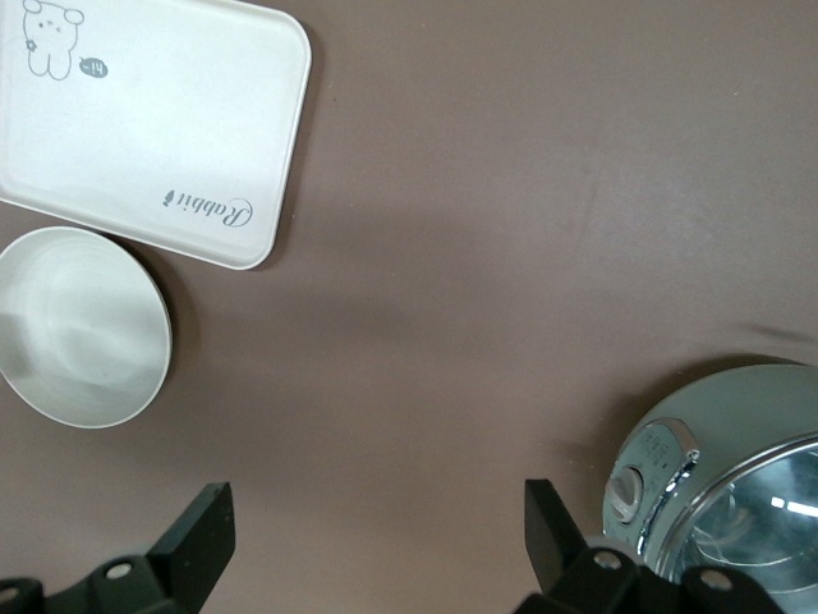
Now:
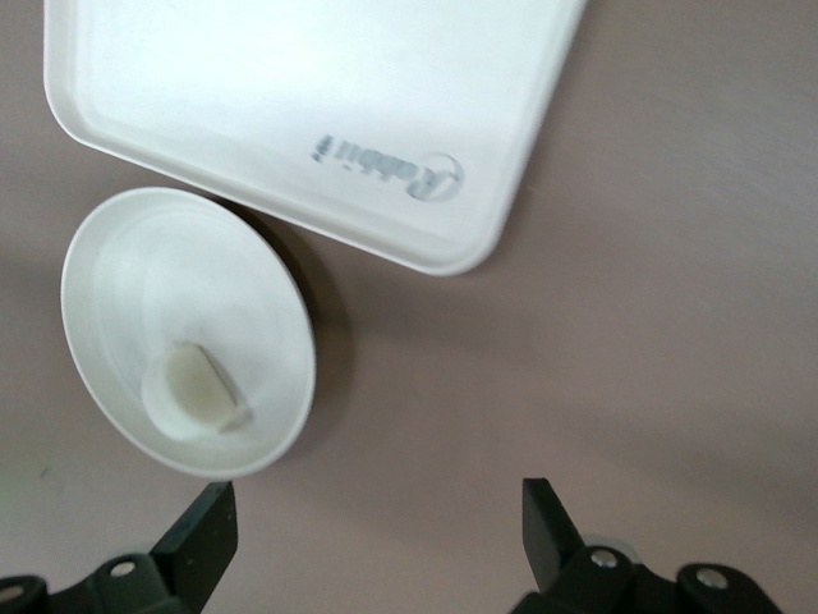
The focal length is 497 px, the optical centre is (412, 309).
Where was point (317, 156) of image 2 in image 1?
[166, 203]
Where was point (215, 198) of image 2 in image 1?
[99, 234]
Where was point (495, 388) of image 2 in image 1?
[289, 343]
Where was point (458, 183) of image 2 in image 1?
[250, 214]
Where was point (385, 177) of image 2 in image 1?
[209, 214]
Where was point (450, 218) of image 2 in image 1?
[249, 236]
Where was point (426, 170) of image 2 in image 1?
[232, 209]
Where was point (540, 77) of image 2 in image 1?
[288, 152]
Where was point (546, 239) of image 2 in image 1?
[306, 245]
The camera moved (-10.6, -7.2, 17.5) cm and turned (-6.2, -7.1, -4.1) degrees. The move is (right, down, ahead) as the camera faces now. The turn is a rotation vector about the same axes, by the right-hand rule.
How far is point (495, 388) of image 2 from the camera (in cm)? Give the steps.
In image 1: (289, 343)
Lens distortion: small
With the camera's turn undone = (289, 343) rotated by (6.2, 7.1, 4.1) degrees = (353, 282)
Shift in x = 353 - 495 = -142 px
Pixels from centre = 353 - 412 = -59 px
Depth = (focal length * move right - pixels from centre * move ahead) / shift = (497 * (-10.6) - (-59) * 17.5) / (-142) = (-5268.2 - (-1032.5)) / (-142) = -4235.7 / (-142) = 29.8 cm
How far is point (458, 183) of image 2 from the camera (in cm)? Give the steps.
In image 1: (250, 214)
Lens distortion: small
With the camera's turn undone = (250, 214) rotated by (6.2, 7.1, 4.1) degrees = (321, 152)
Shift in x = 321 - 458 = -137 px
Pixels from centre = 321 - 412 = -91 px
Depth = (focal length * move right - pixels from centre * move ahead) / shift = (497 * (-10.6) - (-91) * 17.5) / (-137) = (-5268.2 - (-1592.5)) / (-137) = -3675.7 / (-137) = 26.8 cm
